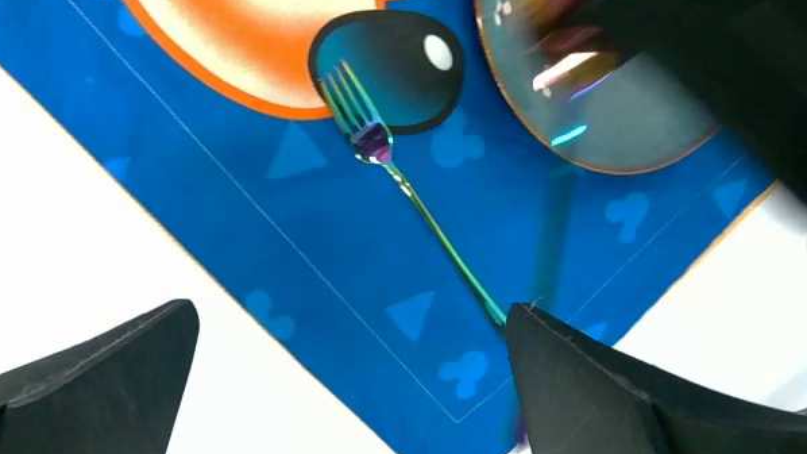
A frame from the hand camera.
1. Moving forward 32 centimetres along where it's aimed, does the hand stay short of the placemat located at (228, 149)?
no
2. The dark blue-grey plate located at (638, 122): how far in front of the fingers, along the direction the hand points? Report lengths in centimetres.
19.5 centimetres
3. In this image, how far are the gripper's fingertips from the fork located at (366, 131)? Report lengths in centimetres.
16.8 centimetres
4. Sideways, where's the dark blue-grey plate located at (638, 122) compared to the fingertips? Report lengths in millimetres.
right by 175 millimetres
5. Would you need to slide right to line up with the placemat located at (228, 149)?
no
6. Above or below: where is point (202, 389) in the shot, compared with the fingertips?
below
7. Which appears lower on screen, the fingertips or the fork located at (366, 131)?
the fingertips
